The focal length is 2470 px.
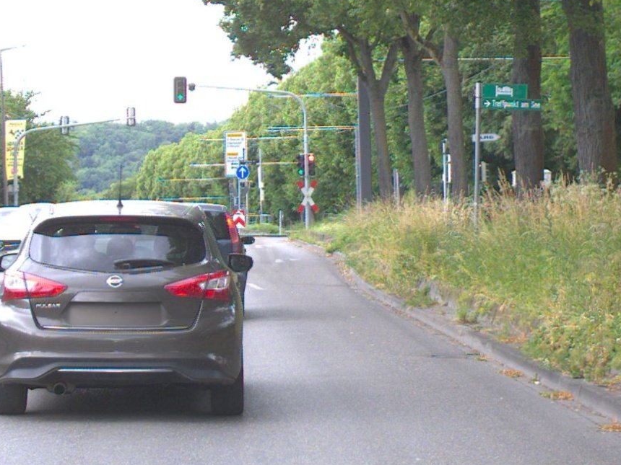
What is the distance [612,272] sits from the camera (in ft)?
76.8

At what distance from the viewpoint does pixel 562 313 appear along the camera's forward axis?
24158 mm

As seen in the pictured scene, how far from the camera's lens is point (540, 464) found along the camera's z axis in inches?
570

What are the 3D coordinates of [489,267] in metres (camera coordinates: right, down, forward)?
(2.16, 0.42, 30.06)

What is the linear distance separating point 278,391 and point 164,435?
3696mm

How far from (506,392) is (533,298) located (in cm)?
687

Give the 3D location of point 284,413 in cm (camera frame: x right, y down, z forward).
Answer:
(-19, 130, 1788)

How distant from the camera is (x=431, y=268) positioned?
37.0 m

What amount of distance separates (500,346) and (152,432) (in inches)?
366

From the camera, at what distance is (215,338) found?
16528 millimetres

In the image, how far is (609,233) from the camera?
25971 mm

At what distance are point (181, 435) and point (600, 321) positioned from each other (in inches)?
258

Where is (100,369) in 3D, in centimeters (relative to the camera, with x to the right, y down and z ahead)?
(-139, 90, 1633)

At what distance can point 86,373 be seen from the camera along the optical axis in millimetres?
16306

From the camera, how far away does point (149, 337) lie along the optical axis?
647 inches

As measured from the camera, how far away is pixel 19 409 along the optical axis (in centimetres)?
1682
